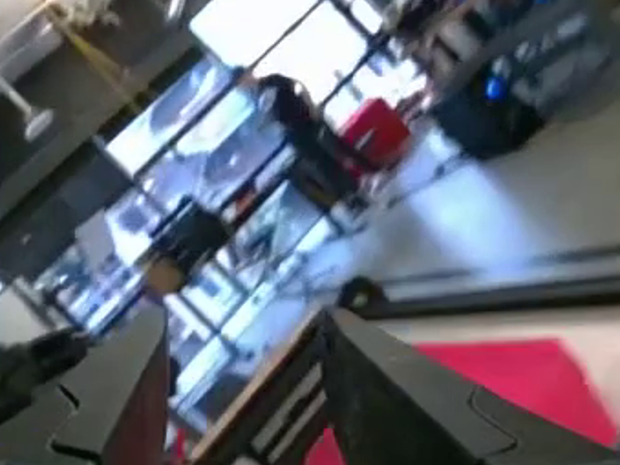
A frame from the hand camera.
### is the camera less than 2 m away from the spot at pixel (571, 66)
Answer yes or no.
No

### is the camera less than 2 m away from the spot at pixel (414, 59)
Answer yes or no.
No

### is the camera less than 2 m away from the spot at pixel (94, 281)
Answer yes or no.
No

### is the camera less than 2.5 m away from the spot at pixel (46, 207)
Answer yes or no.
No

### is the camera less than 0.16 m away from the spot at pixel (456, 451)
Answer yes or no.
Yes

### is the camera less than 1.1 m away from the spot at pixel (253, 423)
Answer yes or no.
Yes

